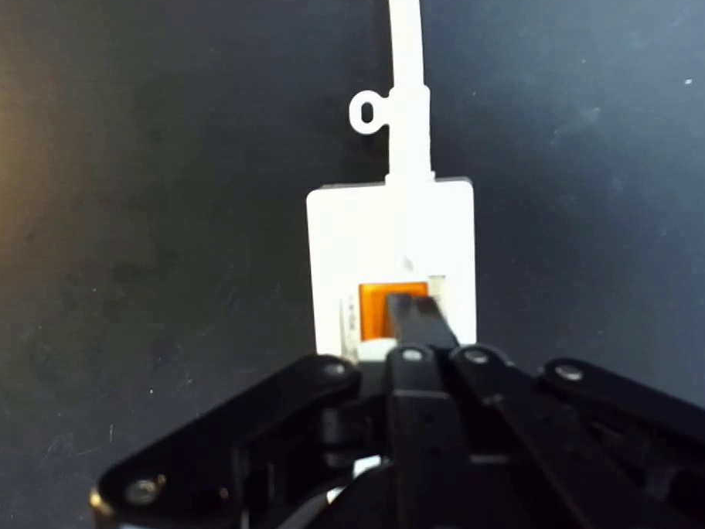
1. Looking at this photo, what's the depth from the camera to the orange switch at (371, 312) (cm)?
Around 18.1 cm.
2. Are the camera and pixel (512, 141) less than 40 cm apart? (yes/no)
yes
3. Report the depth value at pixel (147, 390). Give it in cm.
Around 23.7 cm.
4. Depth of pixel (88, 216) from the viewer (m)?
I'd estimate 0.226 m.
